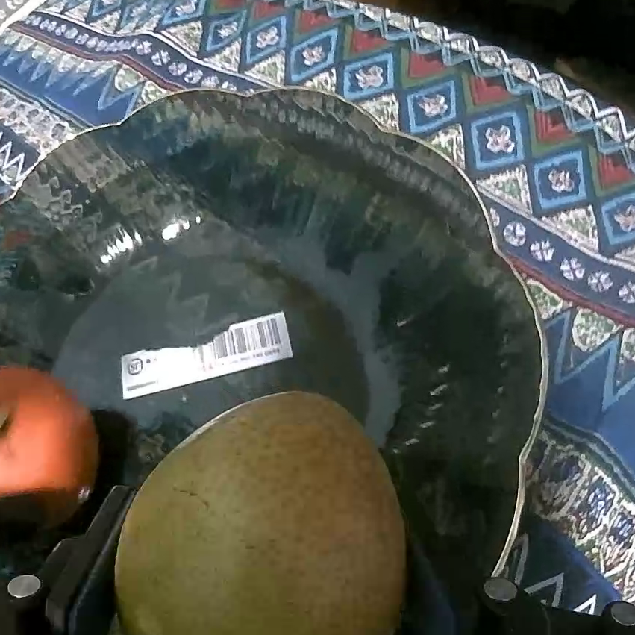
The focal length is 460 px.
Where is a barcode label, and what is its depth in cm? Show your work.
Pixel: (207, 351)
Edges: (121, 378), (289, 333)
Apparent size = sqrt((289 - 121)^2 + (378 - 333)^2) = 174 px
Real size ≈ 7.4 cm
Distance = focal length * real size / apparent size = 460 * 7.4 / 174 = 19.6 cm
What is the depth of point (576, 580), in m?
0.108
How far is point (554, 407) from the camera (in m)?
0.132
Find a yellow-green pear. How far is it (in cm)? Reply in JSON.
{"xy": [260, 571], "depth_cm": 6.8}
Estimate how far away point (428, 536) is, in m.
0.090
